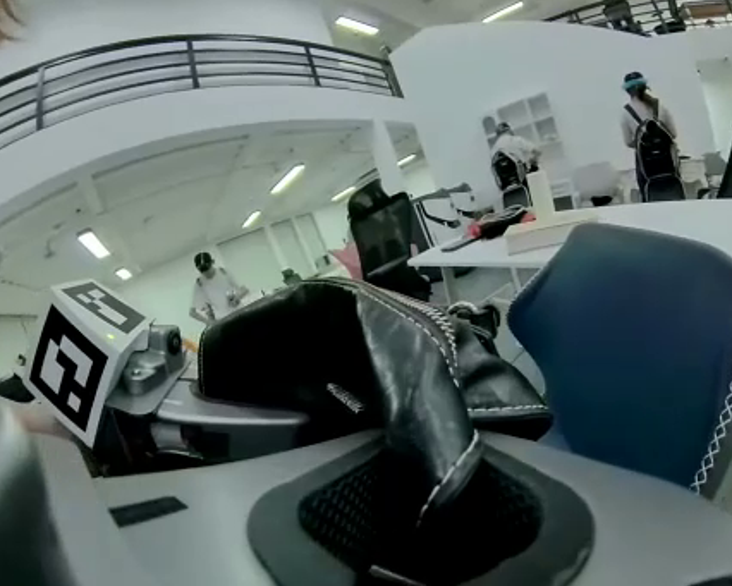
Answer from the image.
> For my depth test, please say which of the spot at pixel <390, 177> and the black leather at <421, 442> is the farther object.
The spot at pixel <390, 177>, by depth.
